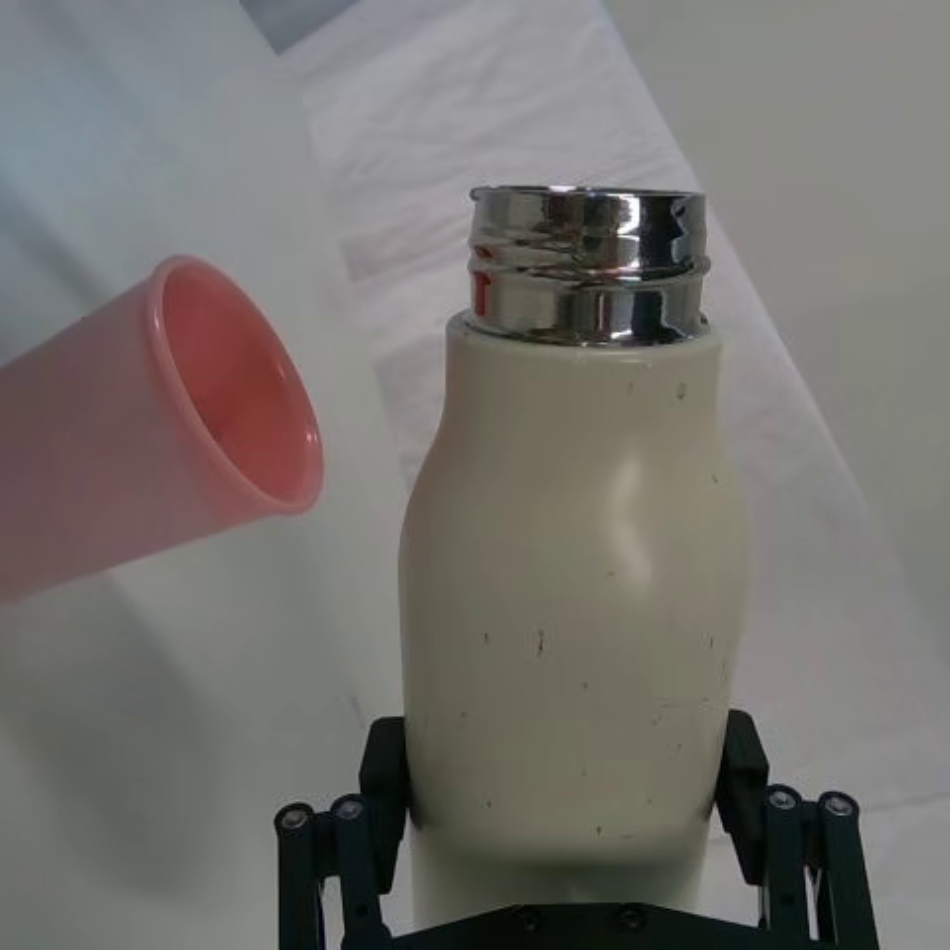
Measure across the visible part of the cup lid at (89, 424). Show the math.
Real size ≈ 5.7 cm
Edges: (62, 332), (130, 561)
Apparent size = √((130 − 62)² + (561 − 332)²) = 239 px
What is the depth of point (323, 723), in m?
0.332
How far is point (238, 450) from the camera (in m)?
0.217
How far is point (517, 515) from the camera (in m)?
0.127
